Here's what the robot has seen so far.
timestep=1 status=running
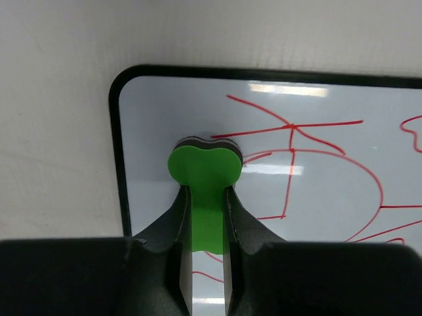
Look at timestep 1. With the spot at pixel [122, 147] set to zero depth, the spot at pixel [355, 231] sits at 1.2 inches.
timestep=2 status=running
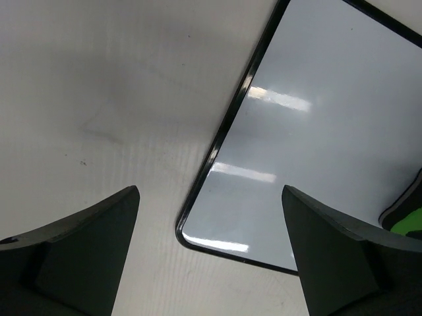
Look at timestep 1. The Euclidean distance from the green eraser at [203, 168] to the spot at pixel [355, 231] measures 5.0 inches.
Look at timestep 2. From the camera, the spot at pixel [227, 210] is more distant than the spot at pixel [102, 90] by 1.8 inches.
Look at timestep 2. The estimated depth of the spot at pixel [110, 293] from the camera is 4.3 inches.
